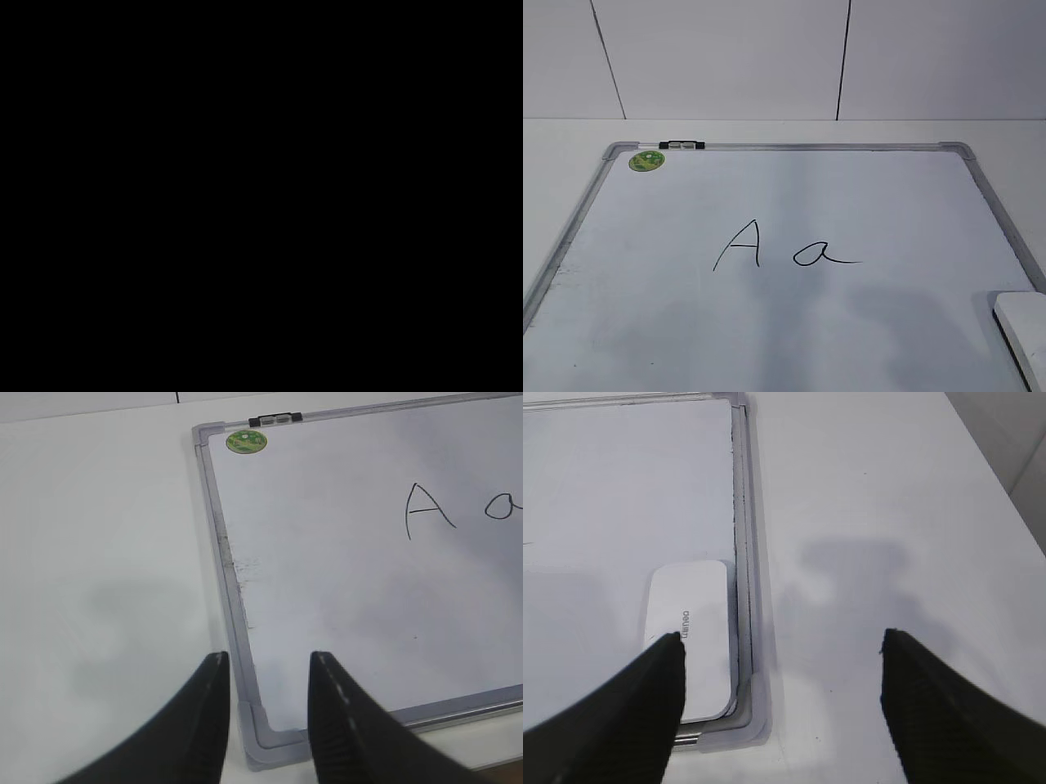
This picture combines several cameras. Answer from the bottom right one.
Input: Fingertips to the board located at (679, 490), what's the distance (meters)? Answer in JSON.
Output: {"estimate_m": 0.359}
